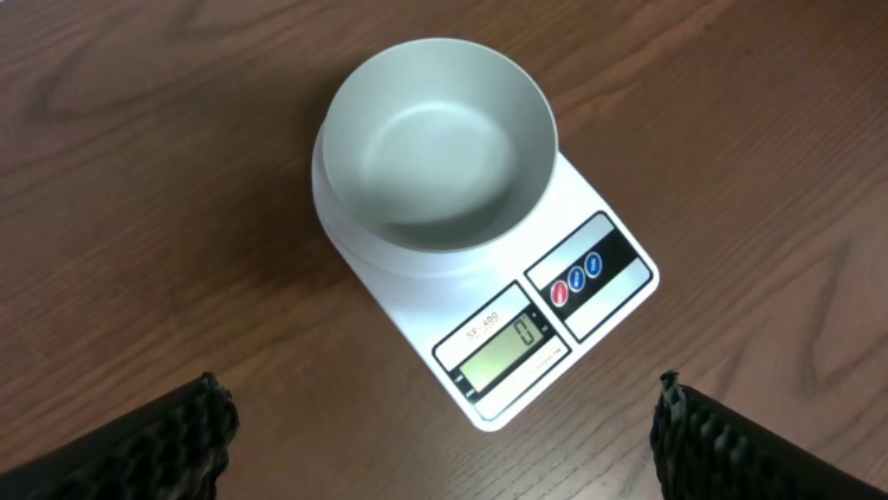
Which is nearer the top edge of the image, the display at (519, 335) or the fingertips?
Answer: The display at (519, 335).
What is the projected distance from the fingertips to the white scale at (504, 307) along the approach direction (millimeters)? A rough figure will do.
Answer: 159 mm.
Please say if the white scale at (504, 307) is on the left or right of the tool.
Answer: Right.
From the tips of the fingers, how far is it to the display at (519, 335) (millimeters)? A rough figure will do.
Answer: 182 mm.
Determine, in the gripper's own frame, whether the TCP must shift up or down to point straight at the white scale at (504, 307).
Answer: Down.
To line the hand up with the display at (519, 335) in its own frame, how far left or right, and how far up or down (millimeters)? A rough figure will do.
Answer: Right: 44 mm, then down: 93 mm.
